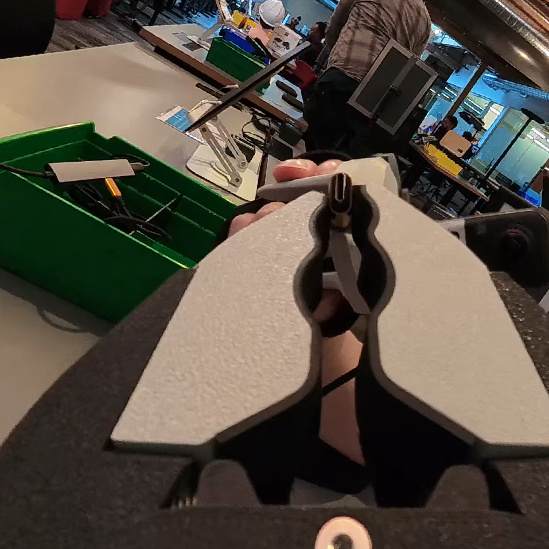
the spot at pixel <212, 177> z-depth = 41.8 in
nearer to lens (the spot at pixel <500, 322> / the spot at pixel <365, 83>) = the spot at pixel <500, 322>
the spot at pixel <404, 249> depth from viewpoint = 3.8 in
